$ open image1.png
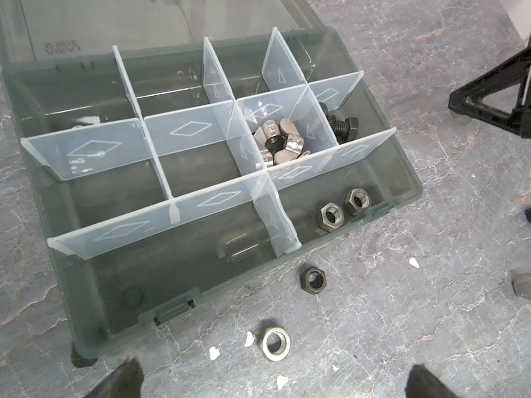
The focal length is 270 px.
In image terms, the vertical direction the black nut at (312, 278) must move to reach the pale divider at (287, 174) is up.
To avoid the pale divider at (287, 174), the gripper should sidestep left.
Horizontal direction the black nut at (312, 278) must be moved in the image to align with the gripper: left.
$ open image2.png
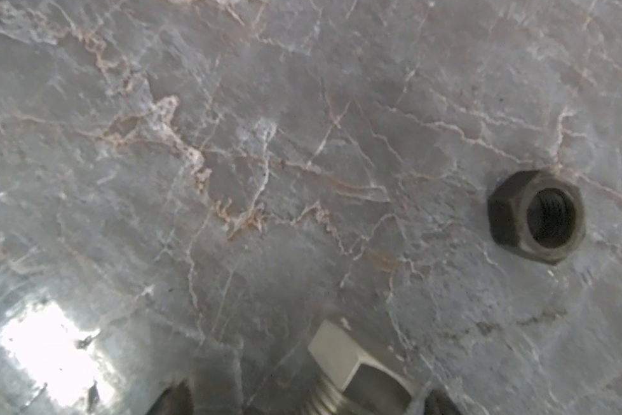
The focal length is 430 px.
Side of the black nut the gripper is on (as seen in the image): left
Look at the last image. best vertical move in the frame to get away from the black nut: down
